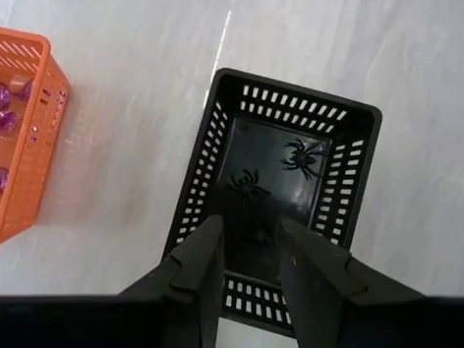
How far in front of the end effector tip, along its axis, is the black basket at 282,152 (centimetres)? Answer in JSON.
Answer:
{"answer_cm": 15.0}
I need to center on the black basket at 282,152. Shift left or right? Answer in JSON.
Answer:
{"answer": "right"}
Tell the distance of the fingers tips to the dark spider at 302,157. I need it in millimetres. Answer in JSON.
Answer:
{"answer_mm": 158}
